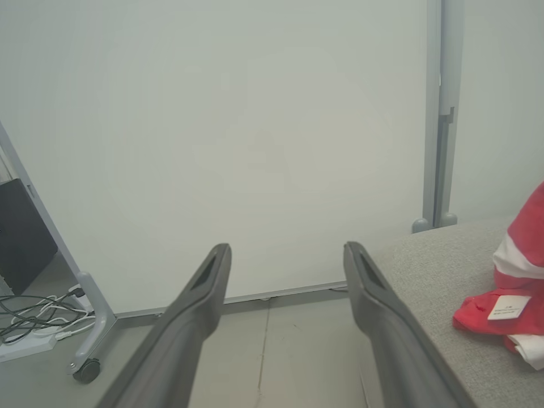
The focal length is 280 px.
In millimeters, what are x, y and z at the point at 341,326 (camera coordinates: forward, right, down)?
(723, 190, 334)

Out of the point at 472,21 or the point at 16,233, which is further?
the point at 16,233

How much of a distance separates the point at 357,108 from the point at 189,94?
0.366 meters

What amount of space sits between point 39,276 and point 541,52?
2.076m

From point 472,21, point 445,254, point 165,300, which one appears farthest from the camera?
point 165,300

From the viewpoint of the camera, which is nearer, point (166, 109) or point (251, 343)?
point (166, 109)

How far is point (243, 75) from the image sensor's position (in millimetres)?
605

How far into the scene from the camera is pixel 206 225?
0.728 metres

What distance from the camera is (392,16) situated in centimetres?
55.9

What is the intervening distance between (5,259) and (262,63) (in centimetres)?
144.8

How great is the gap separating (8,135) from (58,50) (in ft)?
0.787

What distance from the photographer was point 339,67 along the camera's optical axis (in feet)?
1.949

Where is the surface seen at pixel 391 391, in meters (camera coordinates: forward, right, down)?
(0.058, 0.027, 0.042)

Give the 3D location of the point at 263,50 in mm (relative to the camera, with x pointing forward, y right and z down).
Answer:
(588, -17, -311)

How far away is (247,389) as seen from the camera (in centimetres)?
60.7

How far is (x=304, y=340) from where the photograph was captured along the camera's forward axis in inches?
27.84

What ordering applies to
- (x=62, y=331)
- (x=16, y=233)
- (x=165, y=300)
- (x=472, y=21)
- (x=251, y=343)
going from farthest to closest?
(x=16, y=233), (x=62, y=331), (x=165, y=300), (x=251, y=343), (x=472, y=21)

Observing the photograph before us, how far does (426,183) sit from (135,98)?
70.0 cm

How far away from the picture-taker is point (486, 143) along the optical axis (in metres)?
0.637

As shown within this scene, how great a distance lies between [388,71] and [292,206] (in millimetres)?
361

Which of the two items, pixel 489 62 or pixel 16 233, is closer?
pixel 489 62

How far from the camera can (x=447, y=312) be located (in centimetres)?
27.4

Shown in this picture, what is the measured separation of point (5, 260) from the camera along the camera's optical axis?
124.0cm
